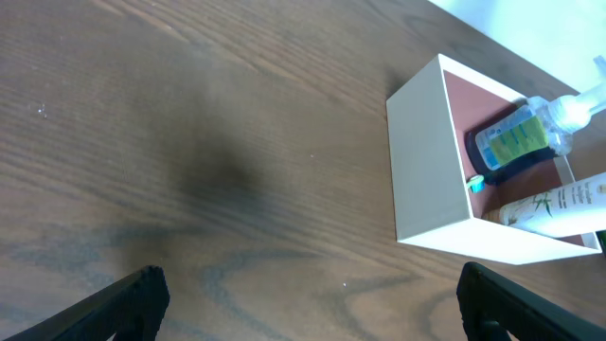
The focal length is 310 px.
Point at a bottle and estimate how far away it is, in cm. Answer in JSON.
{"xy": [526, 138], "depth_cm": 35.9}
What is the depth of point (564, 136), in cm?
34.8
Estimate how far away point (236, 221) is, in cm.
25.8
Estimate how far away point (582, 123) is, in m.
0.334
